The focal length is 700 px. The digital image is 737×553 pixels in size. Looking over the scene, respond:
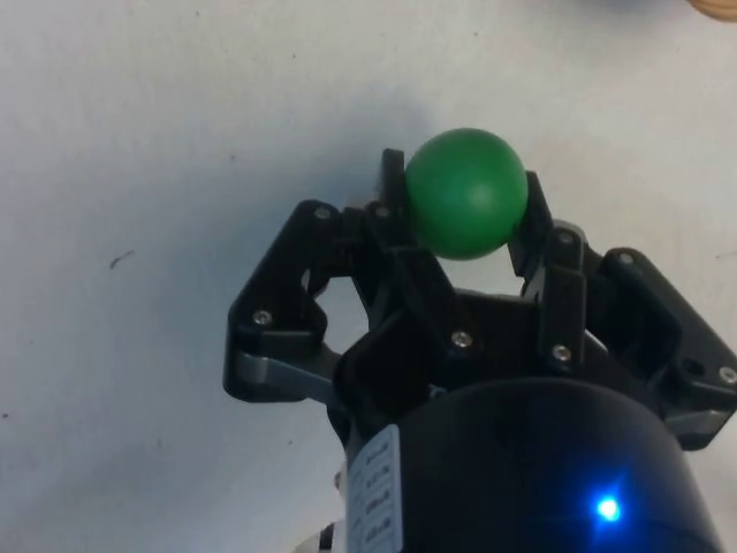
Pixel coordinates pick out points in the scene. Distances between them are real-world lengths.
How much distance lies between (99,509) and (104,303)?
0.519ft

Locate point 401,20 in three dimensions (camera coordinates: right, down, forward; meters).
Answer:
(0.012, -0.106, 0.278)

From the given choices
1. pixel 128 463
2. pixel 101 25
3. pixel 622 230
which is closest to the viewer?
pixel 101 25

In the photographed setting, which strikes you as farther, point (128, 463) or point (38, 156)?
point (128, 463)

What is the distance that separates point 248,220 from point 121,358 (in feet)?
0.359

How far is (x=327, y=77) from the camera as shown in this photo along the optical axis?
0.951 feet

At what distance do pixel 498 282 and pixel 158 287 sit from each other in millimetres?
168

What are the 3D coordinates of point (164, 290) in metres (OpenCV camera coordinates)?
(-0.102, 0.001, 0.347)

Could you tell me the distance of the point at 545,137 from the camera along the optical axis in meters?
0.308

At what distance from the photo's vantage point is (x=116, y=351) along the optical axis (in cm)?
36.7

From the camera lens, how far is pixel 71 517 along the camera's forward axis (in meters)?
0.439

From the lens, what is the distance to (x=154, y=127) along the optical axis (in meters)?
0.299

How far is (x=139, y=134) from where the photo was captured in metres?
0.301

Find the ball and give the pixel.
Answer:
(466, 191)

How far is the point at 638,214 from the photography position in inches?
13.09

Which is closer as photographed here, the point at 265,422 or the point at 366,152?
the point at 366,152

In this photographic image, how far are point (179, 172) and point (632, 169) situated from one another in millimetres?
204

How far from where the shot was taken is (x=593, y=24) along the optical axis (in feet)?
0.924
